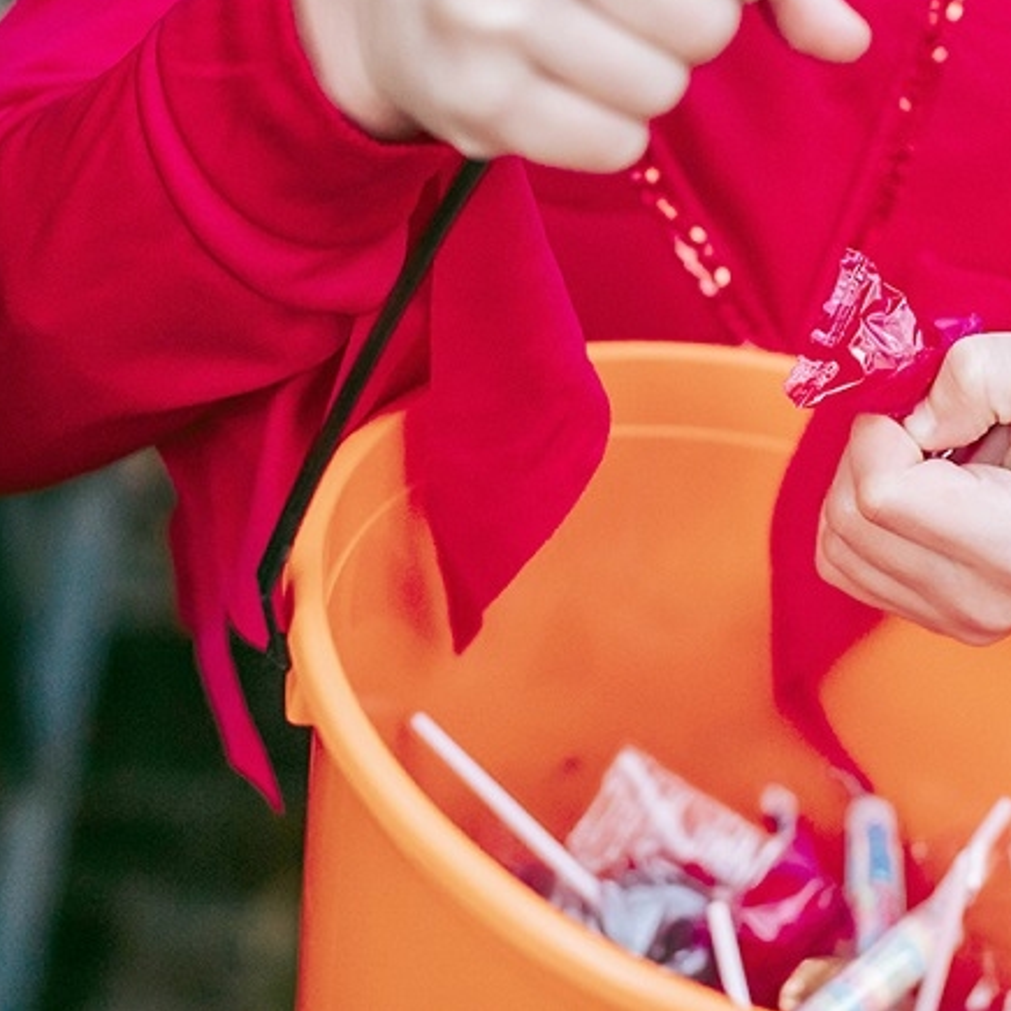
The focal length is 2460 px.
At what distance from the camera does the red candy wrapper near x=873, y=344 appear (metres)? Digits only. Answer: 0.500
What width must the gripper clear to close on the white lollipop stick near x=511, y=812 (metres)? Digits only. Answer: 0.005
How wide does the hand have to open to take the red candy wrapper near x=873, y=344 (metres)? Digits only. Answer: 0.039
